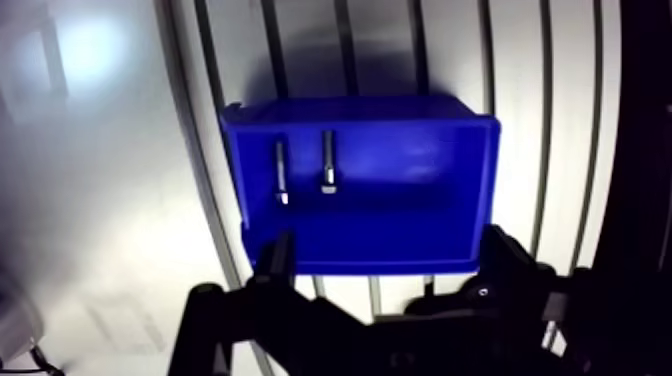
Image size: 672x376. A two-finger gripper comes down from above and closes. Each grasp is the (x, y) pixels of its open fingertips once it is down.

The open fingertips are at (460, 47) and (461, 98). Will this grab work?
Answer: No

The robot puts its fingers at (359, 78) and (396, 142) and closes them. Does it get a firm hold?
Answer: Yes

